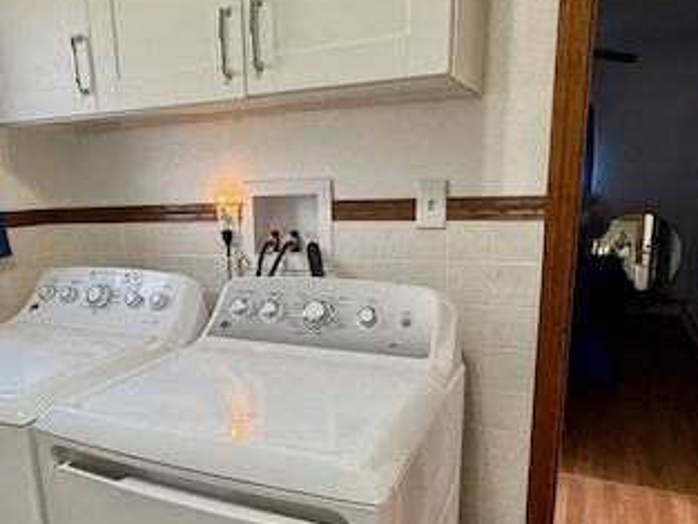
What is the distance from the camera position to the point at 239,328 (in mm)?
1440

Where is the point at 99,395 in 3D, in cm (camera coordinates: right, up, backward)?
(-49, -26, -106)

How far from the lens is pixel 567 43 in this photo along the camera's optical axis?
4.47ft

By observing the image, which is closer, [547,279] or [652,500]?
[547,279]

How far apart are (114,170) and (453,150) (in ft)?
3.74

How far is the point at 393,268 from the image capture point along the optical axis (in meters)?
1.58

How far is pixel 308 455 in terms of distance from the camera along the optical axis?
81cm

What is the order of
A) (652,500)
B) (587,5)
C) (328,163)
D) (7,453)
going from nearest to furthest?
(7,453)
(587,5)
(328,163)
(652,500)

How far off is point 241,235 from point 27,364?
718 millimetres

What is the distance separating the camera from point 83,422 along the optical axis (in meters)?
0.96

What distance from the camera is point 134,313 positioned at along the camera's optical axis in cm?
154

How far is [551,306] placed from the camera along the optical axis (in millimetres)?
1423

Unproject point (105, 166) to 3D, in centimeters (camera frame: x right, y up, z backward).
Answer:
(-84, 31, -196)

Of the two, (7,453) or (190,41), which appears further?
(190,41)

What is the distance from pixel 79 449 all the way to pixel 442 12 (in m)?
1.06

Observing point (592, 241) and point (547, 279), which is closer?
point (547, 279)

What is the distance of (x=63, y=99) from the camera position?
1.59 meters

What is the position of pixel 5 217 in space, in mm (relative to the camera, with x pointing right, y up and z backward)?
(-1140, 137, -1845)

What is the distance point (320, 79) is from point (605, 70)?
17.4 ft

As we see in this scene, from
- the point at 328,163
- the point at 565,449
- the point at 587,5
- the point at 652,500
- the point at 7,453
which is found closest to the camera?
the point at 7,453

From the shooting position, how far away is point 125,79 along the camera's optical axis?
1.49 m

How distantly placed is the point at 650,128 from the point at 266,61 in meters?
5.21

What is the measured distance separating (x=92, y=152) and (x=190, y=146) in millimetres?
429
